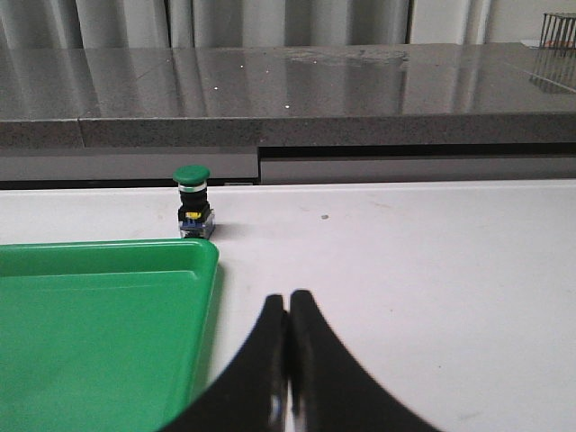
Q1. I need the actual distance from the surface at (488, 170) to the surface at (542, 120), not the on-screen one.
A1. approximately 90 mm

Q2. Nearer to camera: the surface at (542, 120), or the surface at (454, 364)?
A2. the surface at (454, 364)

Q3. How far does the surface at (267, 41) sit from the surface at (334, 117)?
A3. approximately 674 mm

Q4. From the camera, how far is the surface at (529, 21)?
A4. approximately 1102 mm

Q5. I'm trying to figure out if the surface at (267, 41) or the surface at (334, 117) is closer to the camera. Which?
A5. the surface at (334, 117)

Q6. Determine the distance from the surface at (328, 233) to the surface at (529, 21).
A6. approximately 954 mm

